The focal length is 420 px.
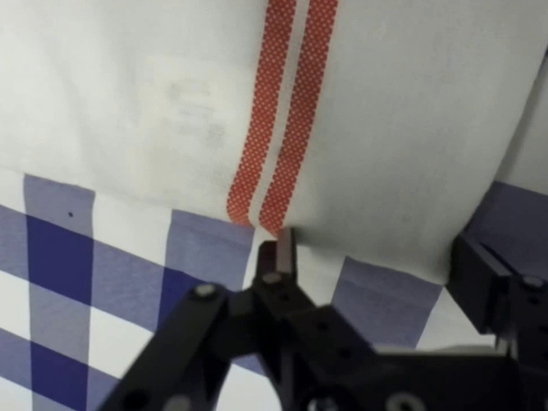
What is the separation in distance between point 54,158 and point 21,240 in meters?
0.07

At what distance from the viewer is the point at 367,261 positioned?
6.88 inches

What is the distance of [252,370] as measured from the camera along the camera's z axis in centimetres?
22.4

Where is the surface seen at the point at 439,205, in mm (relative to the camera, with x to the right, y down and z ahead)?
(62, 0, 155)

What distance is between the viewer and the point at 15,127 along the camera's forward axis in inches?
8.11

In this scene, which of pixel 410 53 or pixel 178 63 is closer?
pixel 410 53

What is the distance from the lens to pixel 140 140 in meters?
0.18

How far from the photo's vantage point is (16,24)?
0.600ft

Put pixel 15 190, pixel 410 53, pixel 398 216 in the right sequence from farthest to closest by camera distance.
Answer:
1. pixel 15 190
2. pixel 398 216
3. pixel 410 53

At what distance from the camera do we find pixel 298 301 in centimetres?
11.2

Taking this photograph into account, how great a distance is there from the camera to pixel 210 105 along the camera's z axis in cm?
16.7

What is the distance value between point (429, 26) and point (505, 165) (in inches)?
2.30

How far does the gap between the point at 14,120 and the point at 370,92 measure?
0.547 feet

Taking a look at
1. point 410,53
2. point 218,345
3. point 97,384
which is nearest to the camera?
point 218,345

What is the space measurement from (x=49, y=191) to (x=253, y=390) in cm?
15.3

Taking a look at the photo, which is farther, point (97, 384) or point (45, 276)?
point (97, 384)

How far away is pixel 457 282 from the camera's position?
0.498ft

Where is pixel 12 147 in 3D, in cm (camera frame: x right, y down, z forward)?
(-13.0, -2.9, 21.3)

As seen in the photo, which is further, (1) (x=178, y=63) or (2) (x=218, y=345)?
(1) (x=178, y=63)

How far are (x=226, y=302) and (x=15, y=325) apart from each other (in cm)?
22.4

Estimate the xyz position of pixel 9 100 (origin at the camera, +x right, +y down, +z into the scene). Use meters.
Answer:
(-0.122, -0.049, 0.199)

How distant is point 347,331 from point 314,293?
10.0 cm

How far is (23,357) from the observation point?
0.28 m
